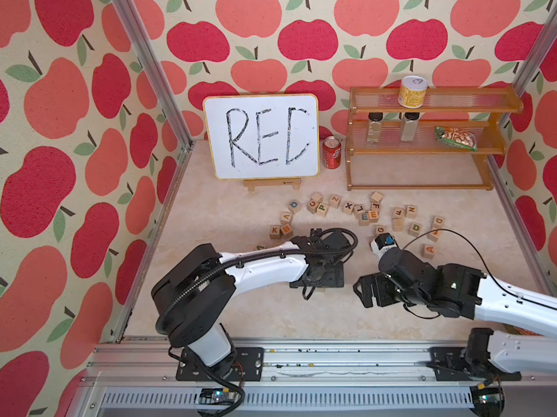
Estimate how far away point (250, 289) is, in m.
0.512
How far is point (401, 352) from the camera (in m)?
0.788
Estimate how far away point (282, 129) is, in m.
0.987
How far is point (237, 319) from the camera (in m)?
0.826
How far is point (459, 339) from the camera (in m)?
0.791
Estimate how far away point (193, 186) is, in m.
1.109
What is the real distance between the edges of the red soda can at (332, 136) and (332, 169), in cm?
12.2
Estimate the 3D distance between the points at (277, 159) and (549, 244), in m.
0.863
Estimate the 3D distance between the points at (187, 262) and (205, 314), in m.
0.086
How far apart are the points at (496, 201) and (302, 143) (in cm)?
67.6
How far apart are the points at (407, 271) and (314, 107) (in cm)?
57.6
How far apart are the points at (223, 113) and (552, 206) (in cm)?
101.1
